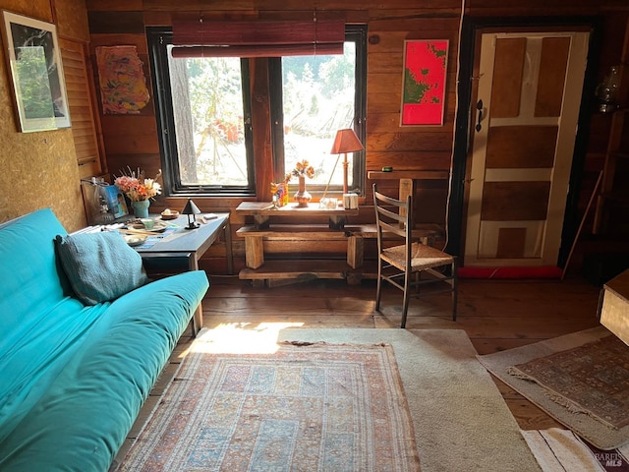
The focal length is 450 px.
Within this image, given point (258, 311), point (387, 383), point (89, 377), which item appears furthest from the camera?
point (258, 311)

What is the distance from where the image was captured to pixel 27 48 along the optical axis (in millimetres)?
2502

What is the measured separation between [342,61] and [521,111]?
4.48 feet

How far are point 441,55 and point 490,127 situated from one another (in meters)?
0.64

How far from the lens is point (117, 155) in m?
3.46

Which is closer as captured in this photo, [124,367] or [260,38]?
[124,367]

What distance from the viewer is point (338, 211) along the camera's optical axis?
10.6 ft

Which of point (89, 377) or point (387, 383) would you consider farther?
point (387, 383)

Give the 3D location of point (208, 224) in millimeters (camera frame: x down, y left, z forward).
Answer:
(-79, 735, 3117)

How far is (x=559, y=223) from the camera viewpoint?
352 cm

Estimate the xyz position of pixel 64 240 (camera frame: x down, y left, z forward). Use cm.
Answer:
(2, 128, 229)

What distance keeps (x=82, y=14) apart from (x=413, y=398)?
325 centimetres

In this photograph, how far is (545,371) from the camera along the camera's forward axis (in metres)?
2.32

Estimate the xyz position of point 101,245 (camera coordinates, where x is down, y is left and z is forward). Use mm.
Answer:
(50, 1130, 2379)

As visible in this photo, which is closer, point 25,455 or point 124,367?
point 25,455

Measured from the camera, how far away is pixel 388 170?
3.34 m

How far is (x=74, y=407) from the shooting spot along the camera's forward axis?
4.78ft

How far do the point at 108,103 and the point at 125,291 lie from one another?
5.49ft

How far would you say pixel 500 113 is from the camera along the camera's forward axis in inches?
130

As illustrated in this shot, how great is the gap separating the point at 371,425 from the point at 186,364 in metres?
1.05

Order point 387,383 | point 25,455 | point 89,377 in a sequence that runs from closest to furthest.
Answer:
point 25,455, point 89,377, point 387,383

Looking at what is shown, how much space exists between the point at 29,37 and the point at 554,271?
12.9ft

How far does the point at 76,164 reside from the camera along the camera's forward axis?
9.98 ft
